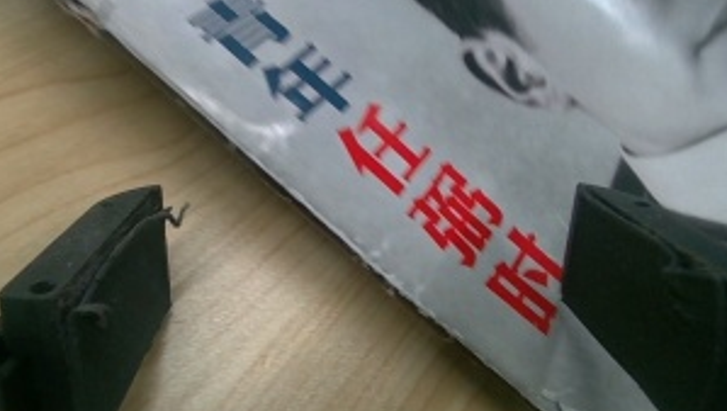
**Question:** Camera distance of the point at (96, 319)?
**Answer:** 6.2 cm.

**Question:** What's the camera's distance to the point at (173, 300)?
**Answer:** 10.1 cm.

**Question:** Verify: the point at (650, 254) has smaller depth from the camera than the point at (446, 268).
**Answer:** Yes.

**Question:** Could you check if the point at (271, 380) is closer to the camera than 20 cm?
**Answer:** Yes.

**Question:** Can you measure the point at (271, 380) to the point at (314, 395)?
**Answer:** 0.9 cm.

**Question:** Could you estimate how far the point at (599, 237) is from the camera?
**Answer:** 8.6 cm.

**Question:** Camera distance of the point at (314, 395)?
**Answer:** 10.0 cm.

